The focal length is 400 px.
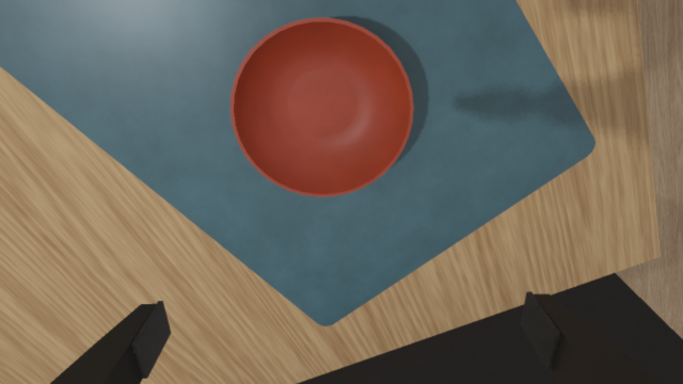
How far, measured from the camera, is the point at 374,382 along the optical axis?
713 millimetres

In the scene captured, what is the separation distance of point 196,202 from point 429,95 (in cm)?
27.1

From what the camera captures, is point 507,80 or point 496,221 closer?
point 507,80

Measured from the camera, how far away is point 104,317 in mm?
511

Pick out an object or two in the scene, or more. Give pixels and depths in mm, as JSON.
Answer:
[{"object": "bowl", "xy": [321, 107], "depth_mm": 394}]

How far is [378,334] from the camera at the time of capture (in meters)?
0.546

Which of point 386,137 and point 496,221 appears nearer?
point 386,137

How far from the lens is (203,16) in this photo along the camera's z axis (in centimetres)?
35.6

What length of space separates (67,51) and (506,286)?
545 mm

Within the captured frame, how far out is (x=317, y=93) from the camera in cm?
38.8

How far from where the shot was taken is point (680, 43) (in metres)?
1.231

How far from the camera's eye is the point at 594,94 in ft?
1.329

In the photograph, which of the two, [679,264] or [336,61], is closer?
[336,61]

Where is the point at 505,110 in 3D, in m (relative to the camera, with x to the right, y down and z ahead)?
(0.167, -0.083, 0.408)

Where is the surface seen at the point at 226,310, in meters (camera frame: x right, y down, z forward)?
(-0.147, 0.153, 0.515)

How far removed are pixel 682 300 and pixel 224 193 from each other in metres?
2.108

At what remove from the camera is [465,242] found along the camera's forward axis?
0.482m

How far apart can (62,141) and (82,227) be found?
0.103m
